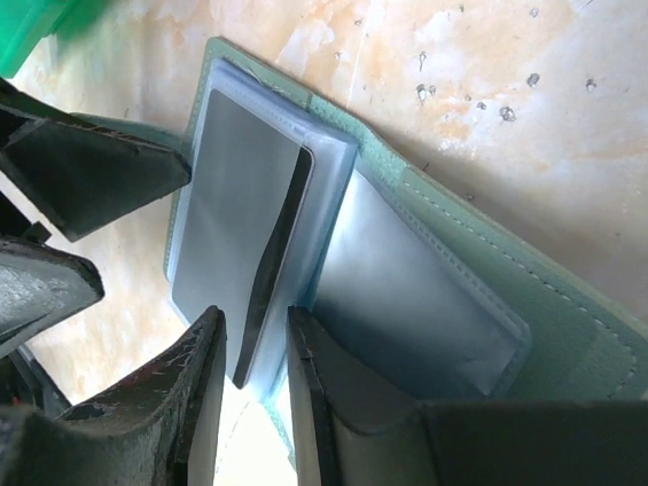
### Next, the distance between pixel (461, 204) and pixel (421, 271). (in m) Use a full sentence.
Measured point to point, pixel (461, 204) and pixel (421, 271) are 0.018 m apart.

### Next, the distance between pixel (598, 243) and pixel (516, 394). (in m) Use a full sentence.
A straight line from pixel (598, 243) to pixel (516, 394) would be 0.035 m long.

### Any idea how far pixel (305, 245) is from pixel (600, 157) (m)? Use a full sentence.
As the crow flies, pixel (305, 245) to pixel (600, 157) is 0.071 m.

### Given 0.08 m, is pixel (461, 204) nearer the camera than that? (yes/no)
no

